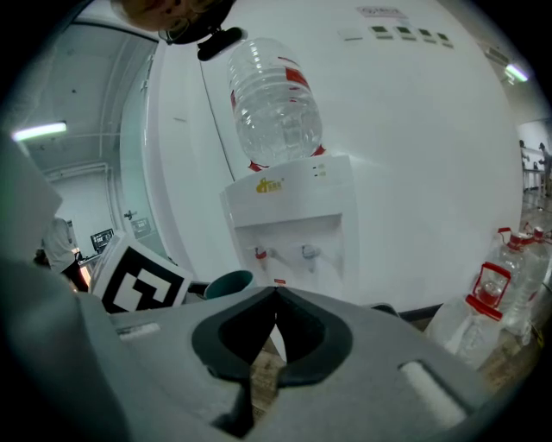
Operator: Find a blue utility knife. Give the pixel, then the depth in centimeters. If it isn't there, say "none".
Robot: none
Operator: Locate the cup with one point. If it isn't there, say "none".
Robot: column 226, row 283
